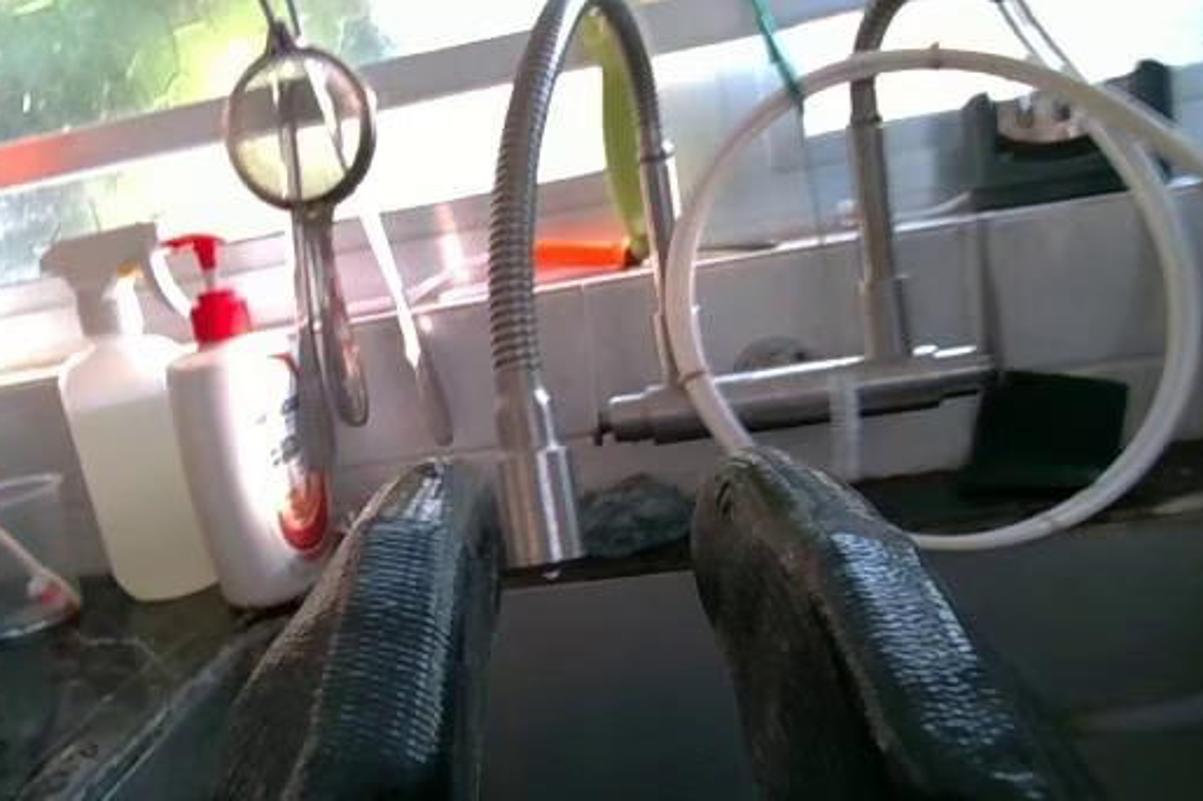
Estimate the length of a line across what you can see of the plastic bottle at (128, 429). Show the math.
Physical span ≈ 19.9 cm
Edges: (99, 233), (154, 598)
Span in the image = √((154 - 99)² + (598 - 233)²) = 369 px
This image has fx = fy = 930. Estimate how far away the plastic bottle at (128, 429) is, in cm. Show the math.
Depth = focal length × physical span / span in the image = 930 × 19.9 / 369 = 50.2 cm
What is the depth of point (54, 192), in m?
0.544
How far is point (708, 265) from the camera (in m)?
0.482
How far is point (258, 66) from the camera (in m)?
0.476
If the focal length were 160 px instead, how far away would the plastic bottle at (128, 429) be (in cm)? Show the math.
Depth = focal length × physical span / span in the image = 160 × 19.9 / 369 = 8.6 cm
